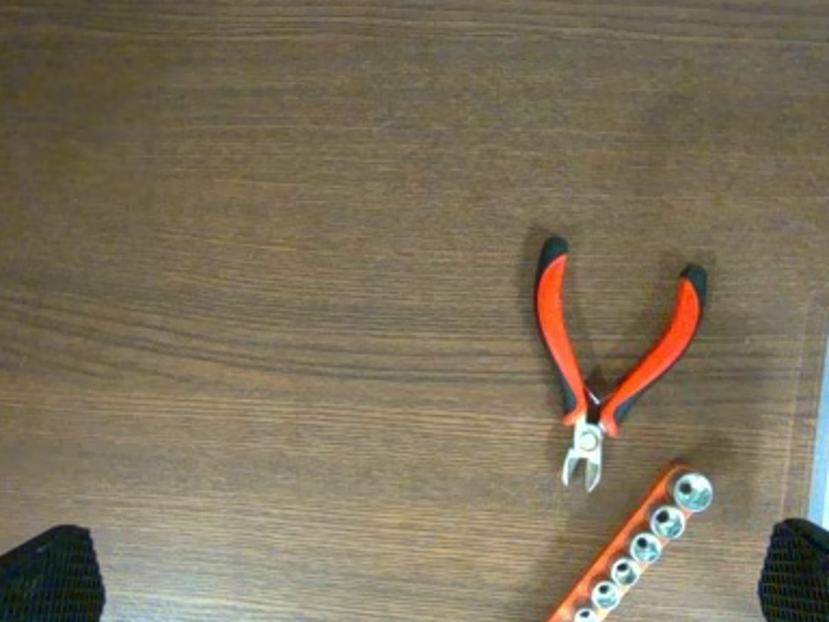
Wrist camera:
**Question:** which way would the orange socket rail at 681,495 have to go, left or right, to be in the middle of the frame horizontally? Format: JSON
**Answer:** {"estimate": "left"}

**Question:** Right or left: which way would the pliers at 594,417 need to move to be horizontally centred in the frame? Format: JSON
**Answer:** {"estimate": "left"}

